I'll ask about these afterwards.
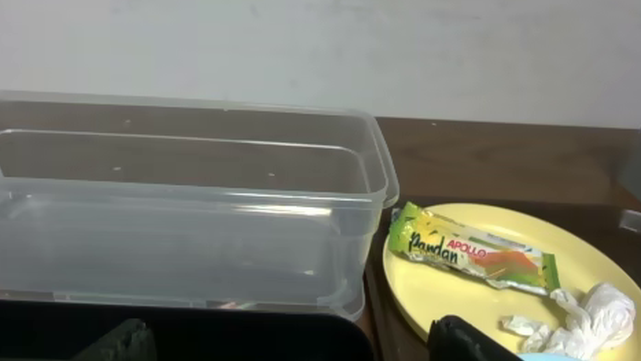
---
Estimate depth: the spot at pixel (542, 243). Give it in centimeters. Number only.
39

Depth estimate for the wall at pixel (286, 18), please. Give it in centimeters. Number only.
55

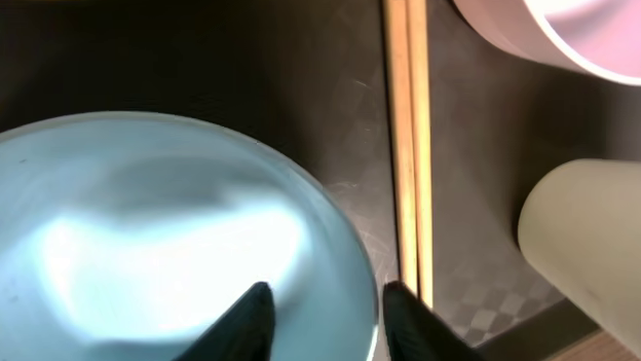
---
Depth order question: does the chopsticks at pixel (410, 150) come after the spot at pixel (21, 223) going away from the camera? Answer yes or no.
yes

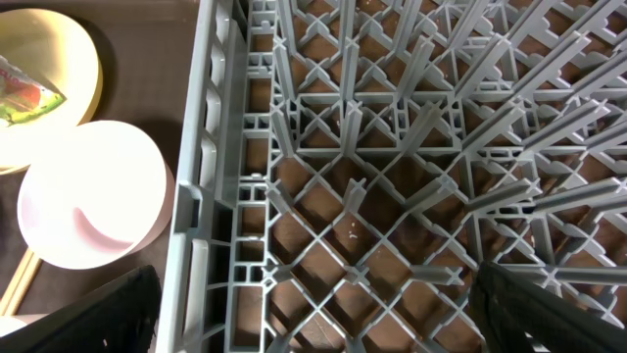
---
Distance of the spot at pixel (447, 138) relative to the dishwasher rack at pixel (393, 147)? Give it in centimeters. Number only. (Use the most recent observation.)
5

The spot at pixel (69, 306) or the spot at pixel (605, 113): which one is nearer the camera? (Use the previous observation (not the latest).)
spot at pixel (69, 306)

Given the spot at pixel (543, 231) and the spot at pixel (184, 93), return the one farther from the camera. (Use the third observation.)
spot at pixel (184, 93)

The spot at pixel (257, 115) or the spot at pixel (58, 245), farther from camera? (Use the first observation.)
spot at pixel (257, 115)

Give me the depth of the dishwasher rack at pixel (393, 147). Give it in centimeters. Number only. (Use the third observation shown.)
29

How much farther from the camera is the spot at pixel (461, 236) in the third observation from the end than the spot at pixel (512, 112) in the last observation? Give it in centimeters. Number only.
17

